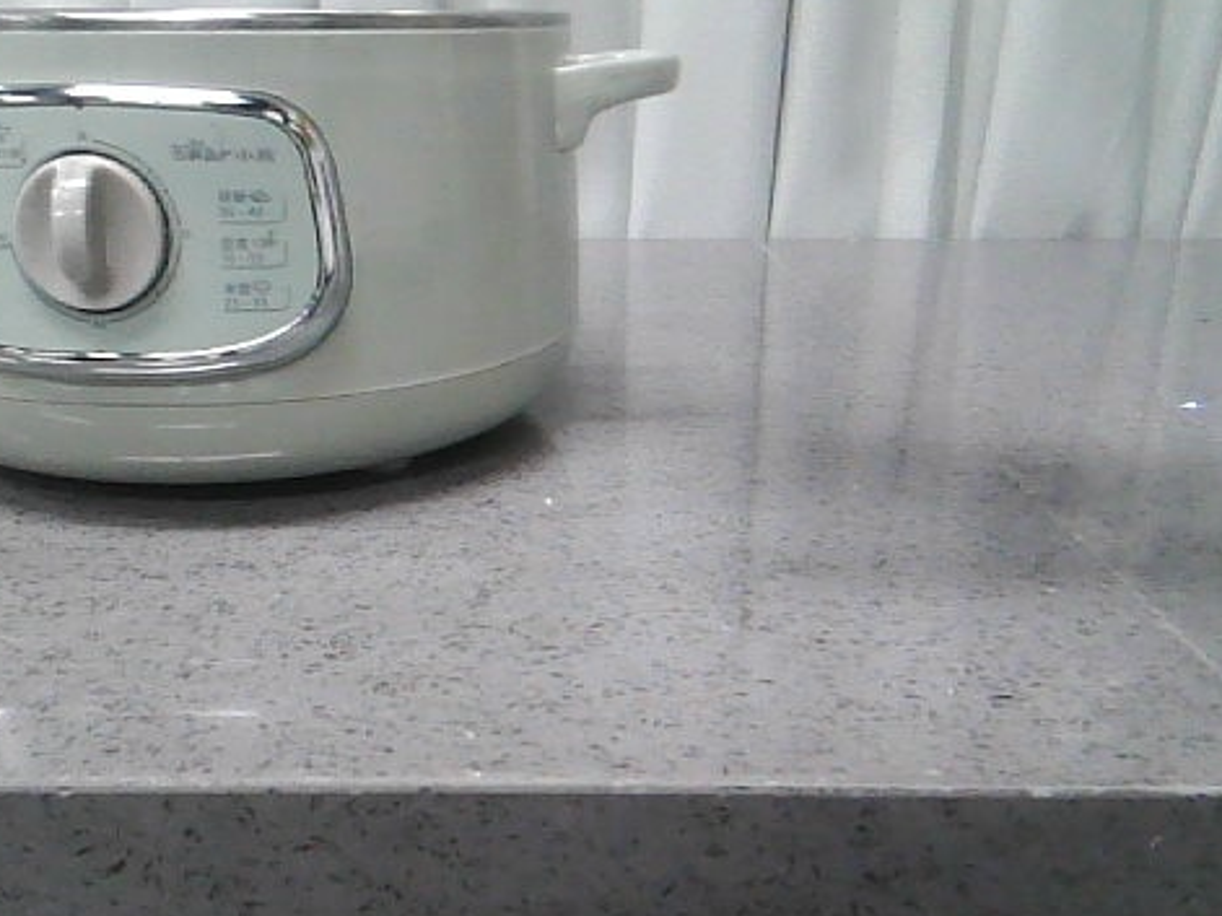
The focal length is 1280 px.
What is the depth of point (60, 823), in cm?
25.3
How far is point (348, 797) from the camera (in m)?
0.251
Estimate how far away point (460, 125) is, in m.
0.356
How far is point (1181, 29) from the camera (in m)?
0.822
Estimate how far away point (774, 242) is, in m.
0.832
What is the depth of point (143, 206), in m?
0.323
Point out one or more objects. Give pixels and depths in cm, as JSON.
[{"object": "white curtain", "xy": [797, 105], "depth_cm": 80.2}, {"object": "pale green electric cooking pot", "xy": [156, 247], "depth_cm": 32.5}]
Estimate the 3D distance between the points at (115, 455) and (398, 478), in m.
0.092
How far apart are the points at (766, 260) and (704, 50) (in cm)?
13.5
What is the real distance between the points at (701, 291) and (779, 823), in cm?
64.2
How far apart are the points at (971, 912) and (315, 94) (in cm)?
25.2
